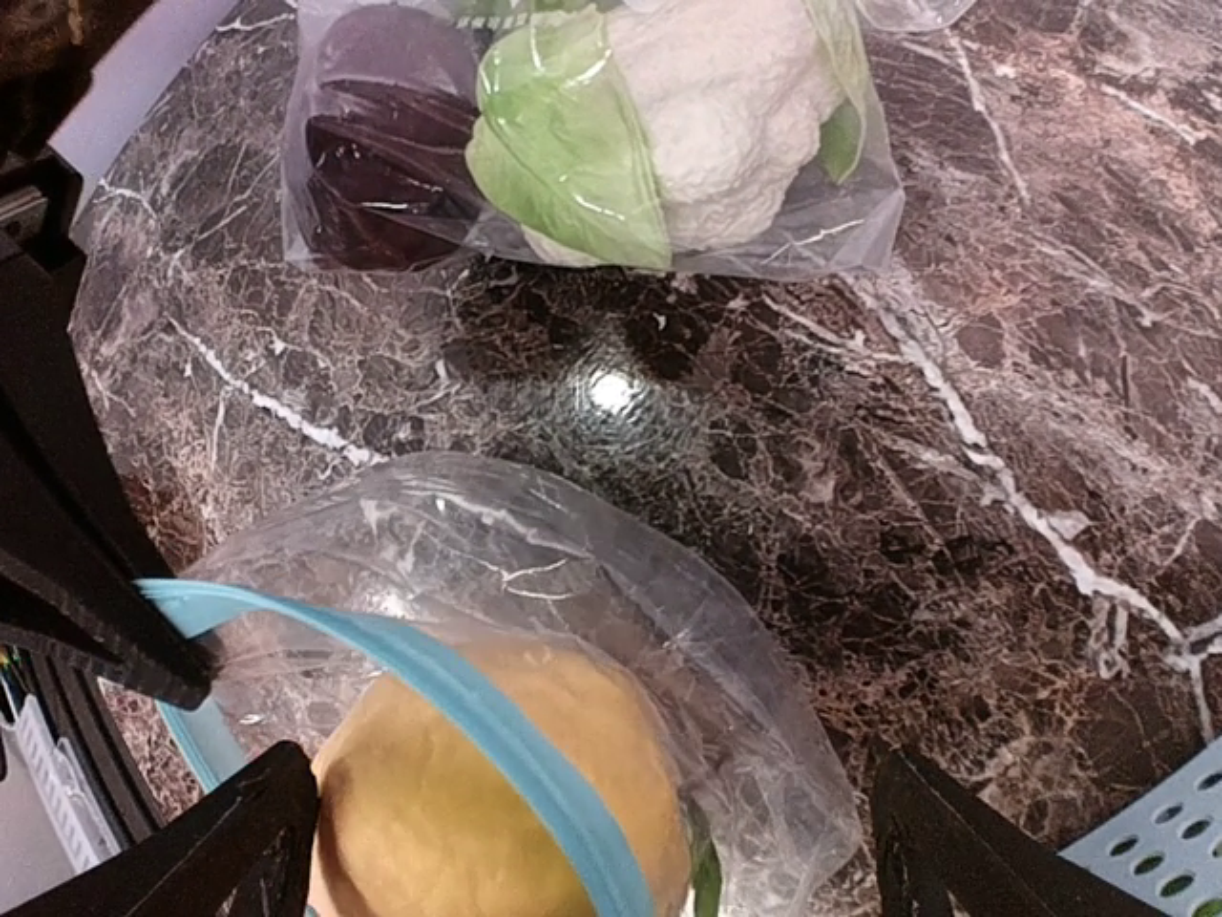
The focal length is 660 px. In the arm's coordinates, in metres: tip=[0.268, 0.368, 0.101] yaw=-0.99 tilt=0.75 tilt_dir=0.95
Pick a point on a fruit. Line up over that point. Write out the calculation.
Fruit: pixel (442, 824)
Spot straight below the gripper: (595, 792)
Gap right in the picture ≈ -0.016 m
Gap up in the picture ≈ -0.003 m
Picture right, in the arm's axes = (cos(yaw), sin(yaw)) = (cos(-0.99), sin(-0.99)) = (0.549, -0.836)
Picture up, in the arm's axes = (-sin(yaw), cos(yaw)) = (0.836, 0.549)
Move = gap right × picture right + gap up × picture up = -0.016 × (0.549, -0.836) + (-0.003) × (0.836, 0.549) = (-0.011, 0.012) m
New position = tip + move = (0.268, 0.368) + (-0.011, 0.012) = (0.257, 0.380) m
Distance to move = √((-0.011)² + 0.012²) = 0.016 m
Already lined up (within 0.02 m)? 0.016 < 0.02, so yes
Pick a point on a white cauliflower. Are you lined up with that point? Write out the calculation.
White cauliflower: pixel (736, 86)
Spot straight below the gripper: (595, 792)
Gap right in the picture ≈ 0.030 m
Gap up in the picture ≈ 0.137 m
Picture right, in the arm's axes = (cos(yaw), sin(yaw)) = (cos(-0.99), sin(-0.99)) = (0.549, -0.836)
Picture up, in the arm's axes = (-sin(yaw), cos(yaw)) = (0.836, 0.549)
Move = gap right × picture right + gap up × picture up = 0.030 × (0.549, -0.836) + 0.137 × (0.836, 0.549) = (0.131, 0.050) m
New position = tip + move = (0.268, 0.368) + (0.131, 0.050) = (0.399, 0.418) m
Distance to move = √(0.131² + 0.050²) = 0.140 m
Lined up (within 0.02 m)? 0.140 ≥ 0.02, so no
